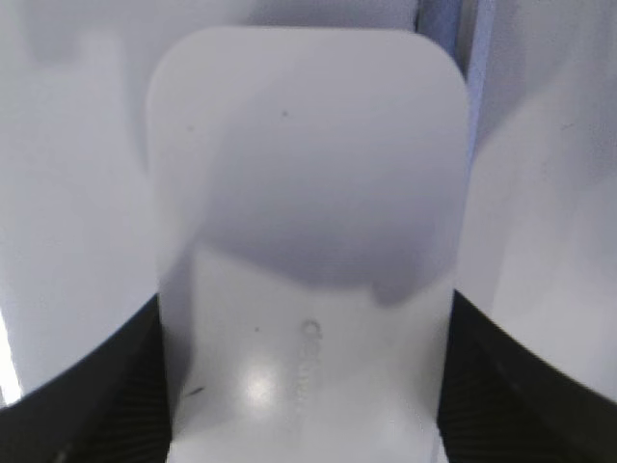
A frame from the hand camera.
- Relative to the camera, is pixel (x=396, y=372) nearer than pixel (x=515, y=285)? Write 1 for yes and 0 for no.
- 1
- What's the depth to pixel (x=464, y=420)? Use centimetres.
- 9.2cm
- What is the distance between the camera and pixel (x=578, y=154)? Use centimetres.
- 13.7cm
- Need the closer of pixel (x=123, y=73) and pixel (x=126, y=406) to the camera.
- Pixel (x=126, y=406)
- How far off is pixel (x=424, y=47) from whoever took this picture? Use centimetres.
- 8.8cm
